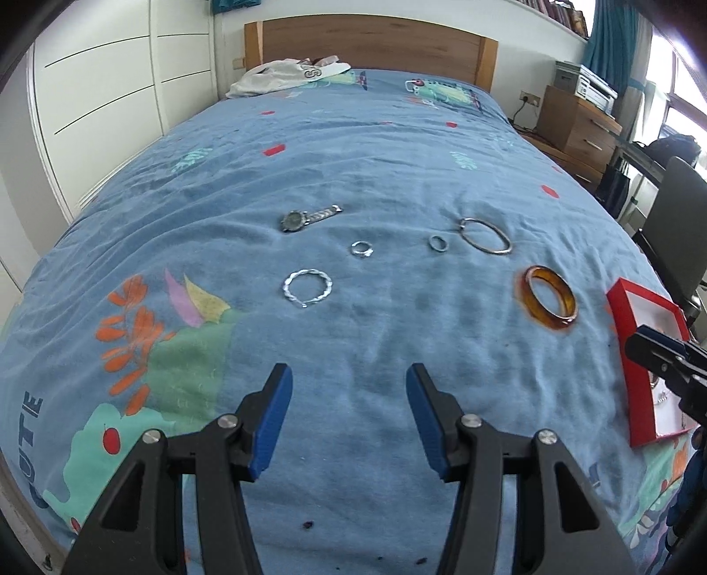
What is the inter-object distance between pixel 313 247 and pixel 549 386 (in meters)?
0.25

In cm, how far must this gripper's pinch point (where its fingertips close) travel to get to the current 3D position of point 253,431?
6.6

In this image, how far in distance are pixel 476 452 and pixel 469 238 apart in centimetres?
25.8

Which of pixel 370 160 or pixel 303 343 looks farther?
pixel 370 160

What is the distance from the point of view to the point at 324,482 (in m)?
0.14

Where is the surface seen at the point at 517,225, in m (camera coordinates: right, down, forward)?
(0.221, -0.096, 0.302)

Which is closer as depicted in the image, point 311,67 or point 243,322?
point 243,322

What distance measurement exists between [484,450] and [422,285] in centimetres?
17.9

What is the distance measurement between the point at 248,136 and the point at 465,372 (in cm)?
57.3

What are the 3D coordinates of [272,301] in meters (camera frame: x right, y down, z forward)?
(-0.063, 0.003, 0.216)

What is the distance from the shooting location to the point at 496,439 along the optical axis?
0.07 meters

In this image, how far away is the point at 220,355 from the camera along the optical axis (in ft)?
0.61

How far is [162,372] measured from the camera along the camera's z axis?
0.564 feet

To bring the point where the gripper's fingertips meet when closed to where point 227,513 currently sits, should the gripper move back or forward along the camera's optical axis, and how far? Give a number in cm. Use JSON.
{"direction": "back", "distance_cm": 8.9}

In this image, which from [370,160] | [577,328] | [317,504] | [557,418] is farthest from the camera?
[370,160]

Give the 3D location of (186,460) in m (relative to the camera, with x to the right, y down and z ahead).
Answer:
(-0.050, 0.050, 0.061)

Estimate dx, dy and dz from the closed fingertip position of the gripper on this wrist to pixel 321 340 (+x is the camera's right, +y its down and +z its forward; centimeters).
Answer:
(-2.1, -0.3, 6.7)

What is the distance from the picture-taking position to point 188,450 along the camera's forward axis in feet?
0.21

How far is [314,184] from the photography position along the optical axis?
12.76 inches

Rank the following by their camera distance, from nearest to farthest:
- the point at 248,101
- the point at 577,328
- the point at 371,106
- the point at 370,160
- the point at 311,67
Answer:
the point at 577,328 → the point at 370,160 → the point at 371,106 → the point at 248,101 → the point at 311,67

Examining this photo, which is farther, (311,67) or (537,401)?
(311,67)

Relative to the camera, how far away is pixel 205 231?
0.26 metres

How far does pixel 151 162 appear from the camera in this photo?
449mm

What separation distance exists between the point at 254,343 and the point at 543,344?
24.2cm

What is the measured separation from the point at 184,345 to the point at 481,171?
1.686 ft

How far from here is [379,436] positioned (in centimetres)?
15.8

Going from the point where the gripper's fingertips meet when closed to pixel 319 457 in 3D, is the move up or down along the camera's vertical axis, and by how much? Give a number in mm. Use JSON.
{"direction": "down", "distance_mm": 65}
